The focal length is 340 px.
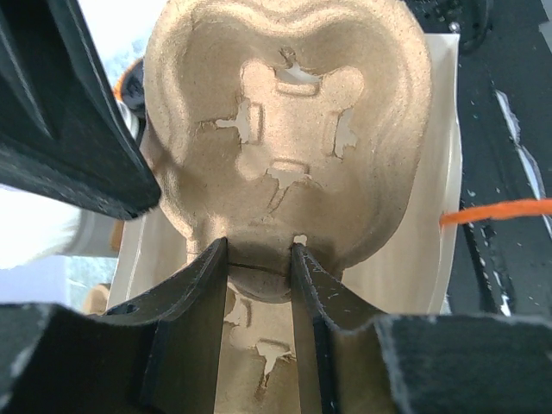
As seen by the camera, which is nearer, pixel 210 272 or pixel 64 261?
pixel 210 272

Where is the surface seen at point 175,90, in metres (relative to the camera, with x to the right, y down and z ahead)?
(-0.037, -0.044, 0.125)

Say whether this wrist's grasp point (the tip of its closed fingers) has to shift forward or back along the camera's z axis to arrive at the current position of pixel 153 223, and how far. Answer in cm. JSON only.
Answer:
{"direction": "forward", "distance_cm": 19.8}

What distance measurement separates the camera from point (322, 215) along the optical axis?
0.142 m

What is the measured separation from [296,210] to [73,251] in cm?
42.4

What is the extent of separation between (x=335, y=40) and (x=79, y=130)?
88 mm

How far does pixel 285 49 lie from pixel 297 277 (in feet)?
0.267

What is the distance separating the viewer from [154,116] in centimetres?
12.8

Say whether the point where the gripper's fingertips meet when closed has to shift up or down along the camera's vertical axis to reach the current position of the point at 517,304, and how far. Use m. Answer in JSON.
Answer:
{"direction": "down", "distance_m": 0.072}

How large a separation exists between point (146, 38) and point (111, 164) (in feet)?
2.380

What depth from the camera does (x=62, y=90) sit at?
10.3cm

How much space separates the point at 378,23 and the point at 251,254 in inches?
3.38

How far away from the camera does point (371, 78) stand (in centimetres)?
12.1

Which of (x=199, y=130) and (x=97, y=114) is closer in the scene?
(x=97, y=114)

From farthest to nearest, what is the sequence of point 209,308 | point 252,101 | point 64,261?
point 64,261 > point 252,101 > point 209,308

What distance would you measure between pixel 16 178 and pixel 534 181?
1.292 feet

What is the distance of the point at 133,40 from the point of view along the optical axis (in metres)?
0.730

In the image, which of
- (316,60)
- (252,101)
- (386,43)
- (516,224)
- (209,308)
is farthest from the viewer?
(516,224)

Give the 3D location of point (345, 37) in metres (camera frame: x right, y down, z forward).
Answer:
(0.023, -0.057, 0.112)

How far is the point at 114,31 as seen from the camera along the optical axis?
0.746 m

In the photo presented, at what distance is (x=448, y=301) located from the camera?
0.346 meters

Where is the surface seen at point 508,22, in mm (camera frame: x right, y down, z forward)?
(247, -197, 354)

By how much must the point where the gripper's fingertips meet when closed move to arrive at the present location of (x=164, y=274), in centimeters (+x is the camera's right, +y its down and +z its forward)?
(-10.9, 5.0, 19.9)

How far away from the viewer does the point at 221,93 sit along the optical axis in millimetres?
143

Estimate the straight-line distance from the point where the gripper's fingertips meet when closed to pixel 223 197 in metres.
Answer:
0.029

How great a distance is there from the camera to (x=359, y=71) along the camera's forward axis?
127mm

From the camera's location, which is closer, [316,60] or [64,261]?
[316,60]
